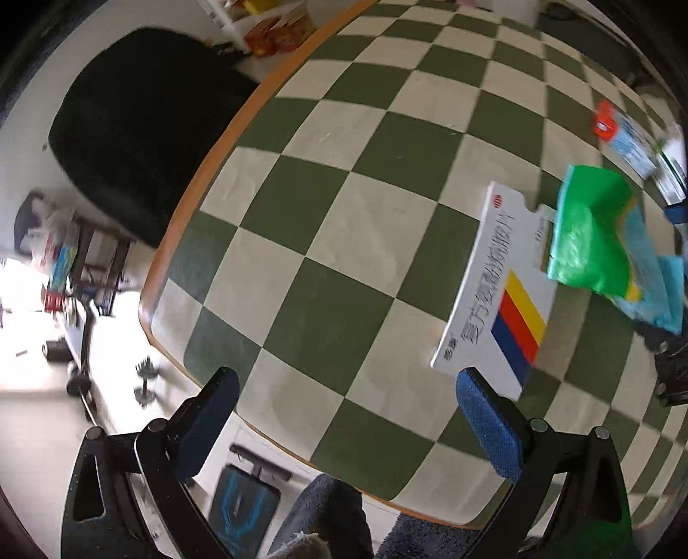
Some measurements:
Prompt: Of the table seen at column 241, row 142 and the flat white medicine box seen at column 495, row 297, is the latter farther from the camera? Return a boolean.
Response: false

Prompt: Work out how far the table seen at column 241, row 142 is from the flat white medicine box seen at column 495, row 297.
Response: 26.4 centimetres

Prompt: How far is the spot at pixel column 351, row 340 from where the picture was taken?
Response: 17.1 centimetres

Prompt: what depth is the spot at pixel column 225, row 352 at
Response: 19.1 centimetres

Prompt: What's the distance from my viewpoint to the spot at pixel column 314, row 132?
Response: 20.1 centimetres

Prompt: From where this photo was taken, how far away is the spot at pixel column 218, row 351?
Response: 19.3 centimetres

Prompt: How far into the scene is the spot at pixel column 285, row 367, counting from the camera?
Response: 17.9 centimetres

